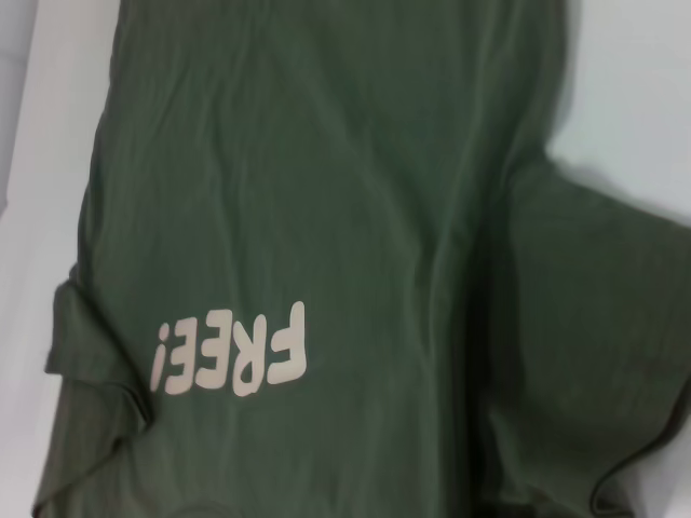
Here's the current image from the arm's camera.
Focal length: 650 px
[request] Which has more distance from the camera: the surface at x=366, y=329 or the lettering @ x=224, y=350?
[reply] lettering @ x=224, y=350
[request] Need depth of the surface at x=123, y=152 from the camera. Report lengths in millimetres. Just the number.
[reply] 624
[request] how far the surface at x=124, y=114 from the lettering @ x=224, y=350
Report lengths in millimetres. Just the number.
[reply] 319
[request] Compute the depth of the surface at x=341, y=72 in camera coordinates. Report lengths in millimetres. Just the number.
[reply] 411
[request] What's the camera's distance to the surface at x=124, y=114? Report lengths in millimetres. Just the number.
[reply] 643
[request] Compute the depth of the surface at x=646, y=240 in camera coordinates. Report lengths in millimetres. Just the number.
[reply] 253
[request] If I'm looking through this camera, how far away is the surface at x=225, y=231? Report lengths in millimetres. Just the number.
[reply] 468
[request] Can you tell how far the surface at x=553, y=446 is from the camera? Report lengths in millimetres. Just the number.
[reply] 263
